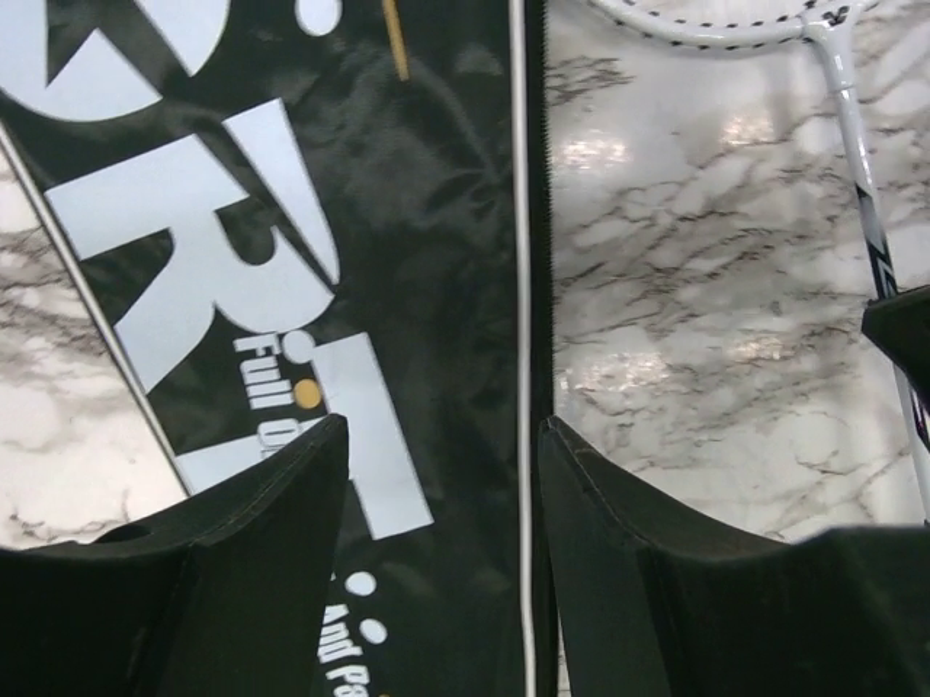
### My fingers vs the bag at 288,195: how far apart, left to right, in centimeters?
left by 6.7 centimeters

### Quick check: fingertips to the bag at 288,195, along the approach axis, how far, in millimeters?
about 118 millimeters

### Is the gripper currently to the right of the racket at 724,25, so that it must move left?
no

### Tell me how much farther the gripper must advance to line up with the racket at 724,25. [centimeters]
about 16.0 centimeters

